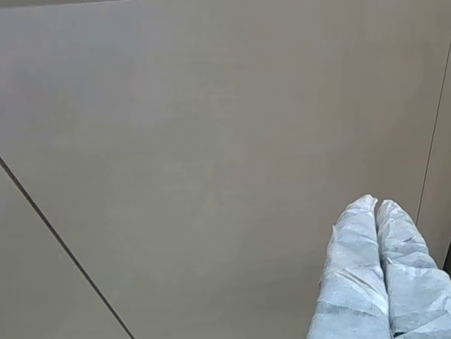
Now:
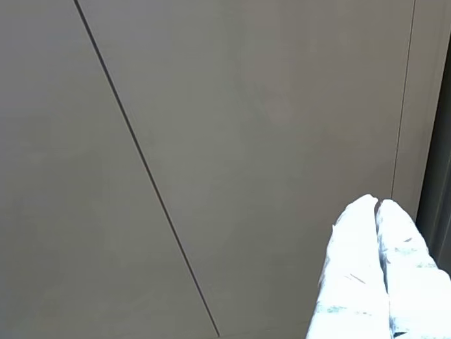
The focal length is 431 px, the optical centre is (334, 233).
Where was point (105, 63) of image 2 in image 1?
[17, 179]
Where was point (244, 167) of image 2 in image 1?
[221, 275]
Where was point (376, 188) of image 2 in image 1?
hidden
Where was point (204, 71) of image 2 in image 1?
[159, 178]
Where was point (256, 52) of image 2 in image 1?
[229, 153]
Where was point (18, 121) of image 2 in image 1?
out of view
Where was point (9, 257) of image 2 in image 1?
out of view
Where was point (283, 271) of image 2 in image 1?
out of view
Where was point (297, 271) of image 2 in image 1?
out of view
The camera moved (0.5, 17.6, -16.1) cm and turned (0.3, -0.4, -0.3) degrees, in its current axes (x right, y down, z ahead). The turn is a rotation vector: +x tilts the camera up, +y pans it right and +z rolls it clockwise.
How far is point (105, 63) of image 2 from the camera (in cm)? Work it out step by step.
In image 1: (17, 179)
Lens distortion: small
Corrected for the turn = (17, 179) rotated by (-0.3, 0.4, 0.3) degrees = (22, 180)
Parallax in y = 180 − 63 = 117 px
Pixels from centre = 180 − 233 = -53 px
Depth = (focal length × move down − pixels from centre × move ahead) / parallax = (431 × 17.6 − (-53) × (-16.1)) / 117 = (7585.6 − 853.3) / 117 = 6732.3 / 117 = 57.5 cm
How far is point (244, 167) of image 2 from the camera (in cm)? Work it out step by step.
In image 1: (221, 275)
Lens distortion: small
Corrected for the turn = (221, 275) rotated by (-0.3, 0.4, 0.3) degrees = (224, 277)
Parallax in y = 277 − 167 = 110 px
Pixels from centre = 277 − 233 = 44 px
Depth = (focal length × move down − pixels from centre × move ahead) / parallax = (431 × 17.6 − 44 × (-16.1)) / 110 = (7585.6 − (-708.4)) / 110 = 8294 / 110 = 75.4 cm
